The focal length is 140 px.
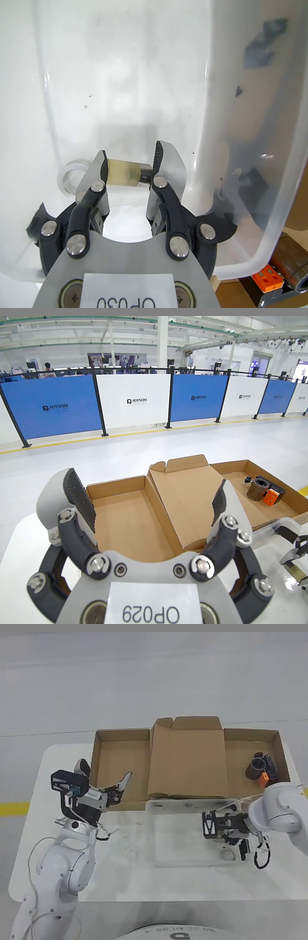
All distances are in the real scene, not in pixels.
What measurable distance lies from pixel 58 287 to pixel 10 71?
187 millimetres

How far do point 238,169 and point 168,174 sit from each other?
66 mm

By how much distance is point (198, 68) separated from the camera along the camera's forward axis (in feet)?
0.492

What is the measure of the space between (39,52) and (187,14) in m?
0.155

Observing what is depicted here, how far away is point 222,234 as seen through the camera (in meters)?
0.127

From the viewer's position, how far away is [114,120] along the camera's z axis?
0.153 metres

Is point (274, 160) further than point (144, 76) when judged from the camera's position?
No

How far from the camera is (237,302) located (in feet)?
0.770

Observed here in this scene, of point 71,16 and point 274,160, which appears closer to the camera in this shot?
point 274,160

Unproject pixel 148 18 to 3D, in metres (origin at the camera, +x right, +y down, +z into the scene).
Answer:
(-0.005, -0.132, 0.131)

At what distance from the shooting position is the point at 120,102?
0.489ft

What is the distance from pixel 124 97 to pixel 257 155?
129 millimetres

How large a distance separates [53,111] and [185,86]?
0.148 m

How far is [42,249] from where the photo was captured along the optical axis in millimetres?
57

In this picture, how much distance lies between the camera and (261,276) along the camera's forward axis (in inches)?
8.44

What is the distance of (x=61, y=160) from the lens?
0.158 metres

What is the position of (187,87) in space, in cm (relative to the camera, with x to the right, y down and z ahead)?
(3.4, -6.9, 15.4)

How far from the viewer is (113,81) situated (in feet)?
0.467

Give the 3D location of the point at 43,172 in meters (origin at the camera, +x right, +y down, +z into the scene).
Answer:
(-0.140, 0.024, 0.158)

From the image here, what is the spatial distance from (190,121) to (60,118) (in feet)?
0.478

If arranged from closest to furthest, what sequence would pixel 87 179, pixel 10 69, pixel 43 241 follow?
pixel 43 241 → pixel 87 179 → pixel 10 69

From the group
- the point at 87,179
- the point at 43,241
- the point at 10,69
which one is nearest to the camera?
the point at 43,241

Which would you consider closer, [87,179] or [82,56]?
[87,179]
